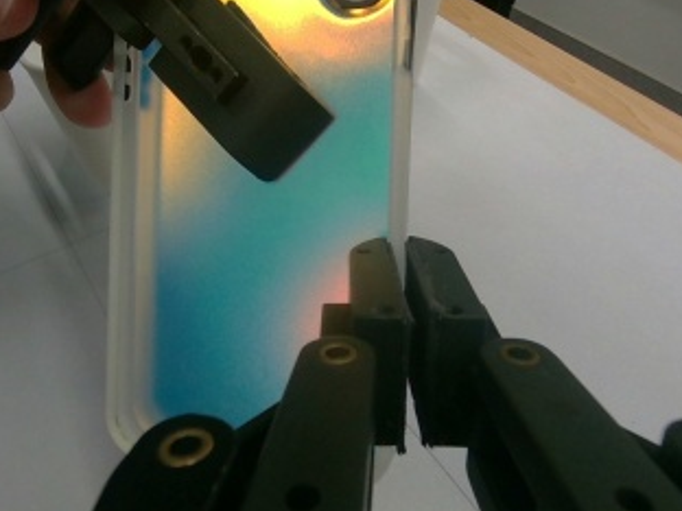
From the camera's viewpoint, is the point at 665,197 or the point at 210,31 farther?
the point at 665,197

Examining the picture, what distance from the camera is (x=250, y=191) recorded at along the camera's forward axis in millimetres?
117

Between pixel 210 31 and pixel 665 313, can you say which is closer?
pixel 210 31

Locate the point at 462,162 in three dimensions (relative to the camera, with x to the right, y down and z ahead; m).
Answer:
(0.088, -0.067, 0.341)

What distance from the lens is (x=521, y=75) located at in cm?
41.5

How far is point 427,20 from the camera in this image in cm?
35.2

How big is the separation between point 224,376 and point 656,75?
1848 millimetres

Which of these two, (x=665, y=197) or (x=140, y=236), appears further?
(x=665, y=197)

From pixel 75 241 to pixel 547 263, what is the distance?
28.3 centimetres

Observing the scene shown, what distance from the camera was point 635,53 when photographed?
1532mm

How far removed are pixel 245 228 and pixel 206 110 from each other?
3.0 centimetres

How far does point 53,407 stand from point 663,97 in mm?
1821

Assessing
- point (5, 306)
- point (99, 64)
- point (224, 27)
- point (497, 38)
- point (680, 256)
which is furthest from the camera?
point (497, 38)

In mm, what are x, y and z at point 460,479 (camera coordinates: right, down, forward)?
(53, 100, 210)

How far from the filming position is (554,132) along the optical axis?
0.37 meters

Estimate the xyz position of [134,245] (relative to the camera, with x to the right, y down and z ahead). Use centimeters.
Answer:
(-5.1, -0.2, 11.9)

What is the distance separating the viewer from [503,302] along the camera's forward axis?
10.59 inches

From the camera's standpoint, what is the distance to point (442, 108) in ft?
1.25

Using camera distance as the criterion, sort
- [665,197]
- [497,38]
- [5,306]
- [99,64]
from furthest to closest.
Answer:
1. [497,38]
2. [665,197]
3. [5,306]
4. [99,64]

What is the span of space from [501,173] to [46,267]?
0.967 ft

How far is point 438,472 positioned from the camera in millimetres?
211

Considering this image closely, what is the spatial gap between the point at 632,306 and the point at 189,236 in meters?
0.26

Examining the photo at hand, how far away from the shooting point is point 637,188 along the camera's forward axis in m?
0.33
